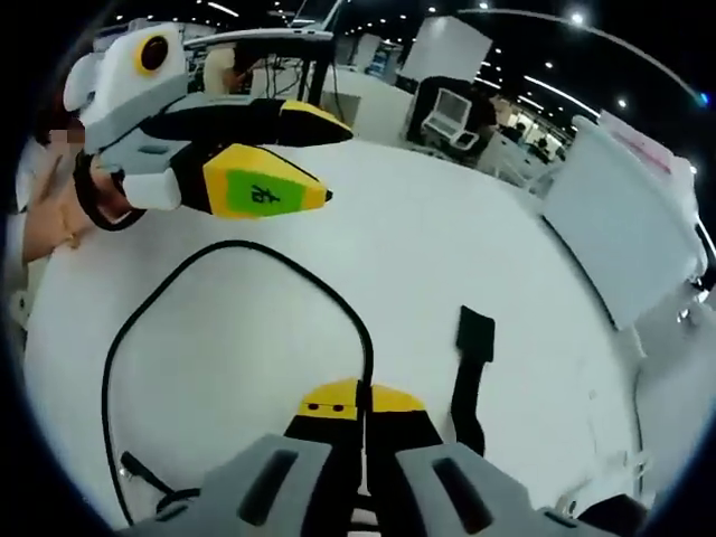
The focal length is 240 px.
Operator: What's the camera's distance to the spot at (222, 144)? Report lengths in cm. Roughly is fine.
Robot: 7 cm
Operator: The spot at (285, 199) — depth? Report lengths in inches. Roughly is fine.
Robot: 3 in
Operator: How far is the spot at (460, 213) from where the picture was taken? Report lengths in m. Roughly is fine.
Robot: 0.30 m
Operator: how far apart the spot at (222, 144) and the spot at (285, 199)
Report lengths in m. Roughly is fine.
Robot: 0.04 m
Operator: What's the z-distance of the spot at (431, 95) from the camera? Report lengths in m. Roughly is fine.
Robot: 2.36 m
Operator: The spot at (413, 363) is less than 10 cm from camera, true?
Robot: no
